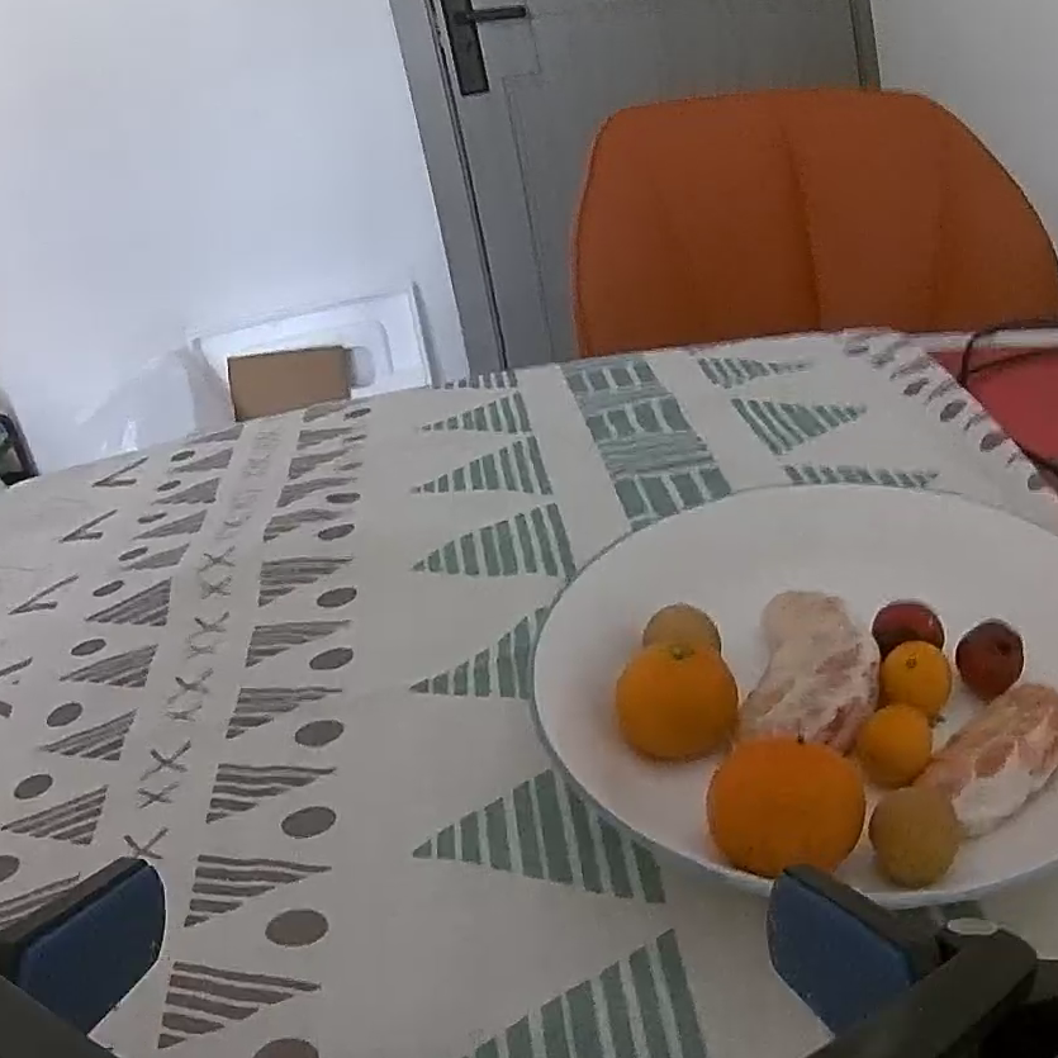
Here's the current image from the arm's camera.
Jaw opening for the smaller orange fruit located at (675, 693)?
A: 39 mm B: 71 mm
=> A
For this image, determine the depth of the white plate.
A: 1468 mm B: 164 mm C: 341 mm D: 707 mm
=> C
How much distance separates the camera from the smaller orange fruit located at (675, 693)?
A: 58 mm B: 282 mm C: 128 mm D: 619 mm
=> B
